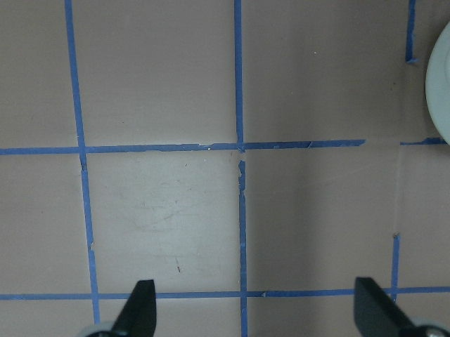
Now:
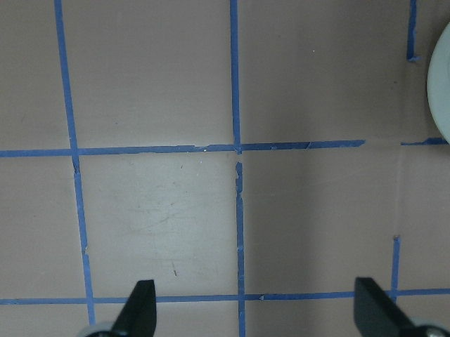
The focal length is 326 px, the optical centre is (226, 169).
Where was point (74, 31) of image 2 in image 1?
[83, 32]
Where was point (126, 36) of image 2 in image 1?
[134, 37]
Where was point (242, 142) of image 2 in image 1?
[245, 141]
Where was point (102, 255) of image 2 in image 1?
[107, 251]
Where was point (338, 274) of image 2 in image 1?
[339, 272]
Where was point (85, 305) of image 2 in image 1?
[90, 301]
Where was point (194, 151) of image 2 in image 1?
[198, 149]
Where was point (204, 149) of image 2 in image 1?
[209, 148]
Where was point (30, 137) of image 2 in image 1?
[39, 135]
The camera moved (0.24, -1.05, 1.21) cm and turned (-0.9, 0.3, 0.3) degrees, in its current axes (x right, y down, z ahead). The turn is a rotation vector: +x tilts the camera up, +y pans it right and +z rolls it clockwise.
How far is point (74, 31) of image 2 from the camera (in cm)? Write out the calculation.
In image 1: (83, 32)
Lens distortion: small
Corrected for the turn = (83, 32) rotated by (0.9, -0.3, -0.3) degrees = (79, 26)
Shift in x = 79 - 74 = 5 px, too small to triangulate
Depth by eye ≈ 45.4 cm
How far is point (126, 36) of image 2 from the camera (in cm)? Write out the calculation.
In image 1: (134, 37)
Lens distortion: small
Corrected for the turn = (134, 37) rotated by (0.9, -0.3, -0.3) degrees = (131, 31)
Shift in x = 131 - 126 = 5 px, too small to triangulate
Depth by eye ≈ 45.4 cm
